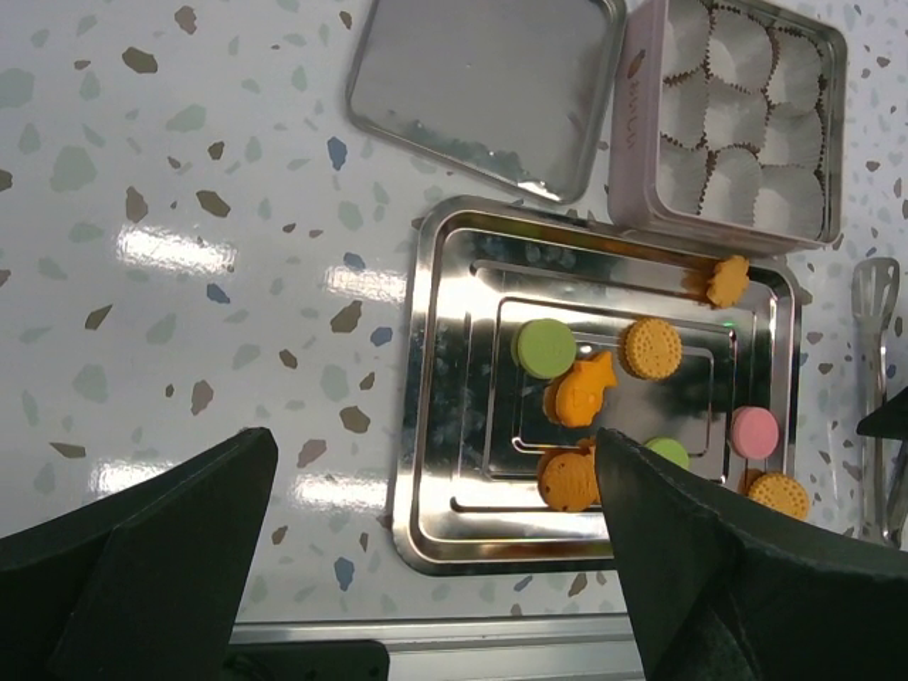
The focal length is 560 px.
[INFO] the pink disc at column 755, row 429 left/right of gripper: Right
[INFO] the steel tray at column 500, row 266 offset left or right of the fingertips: Right by 36 mm
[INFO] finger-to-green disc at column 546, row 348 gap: 261 mm
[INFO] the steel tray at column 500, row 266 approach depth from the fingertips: 226 mm
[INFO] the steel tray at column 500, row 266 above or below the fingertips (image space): Above
